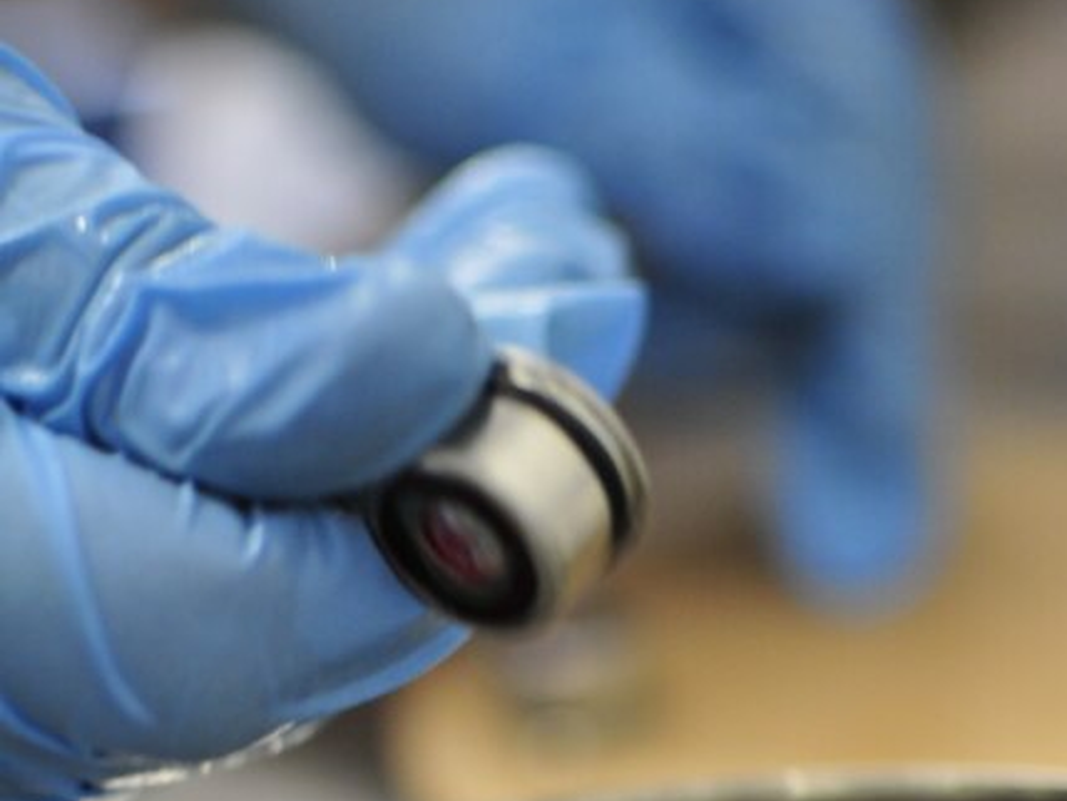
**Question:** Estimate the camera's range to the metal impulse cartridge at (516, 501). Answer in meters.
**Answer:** Roughly 0.282 m

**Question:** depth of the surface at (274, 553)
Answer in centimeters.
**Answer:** Roughly 30.1 cm

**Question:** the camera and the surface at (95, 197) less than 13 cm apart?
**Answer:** No

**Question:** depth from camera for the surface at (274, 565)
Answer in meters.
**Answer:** Roughly 0.301 m

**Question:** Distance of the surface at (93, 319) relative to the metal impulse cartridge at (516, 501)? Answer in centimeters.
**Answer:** Roughly 4.4 cm

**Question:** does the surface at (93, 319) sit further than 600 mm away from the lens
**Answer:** No

